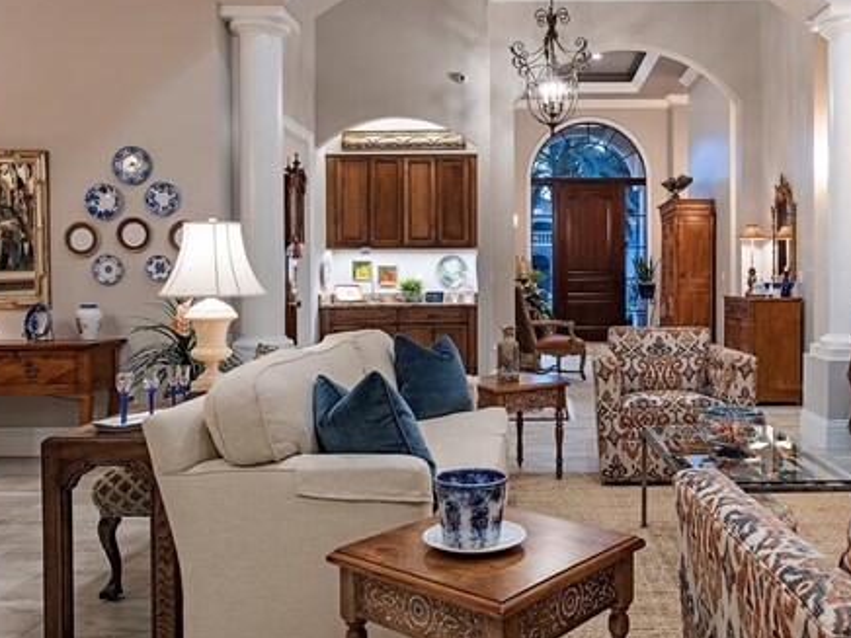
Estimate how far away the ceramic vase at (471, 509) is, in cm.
182.3
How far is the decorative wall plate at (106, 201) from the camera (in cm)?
537.1
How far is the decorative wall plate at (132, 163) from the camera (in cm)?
536.3
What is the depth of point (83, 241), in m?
5.371
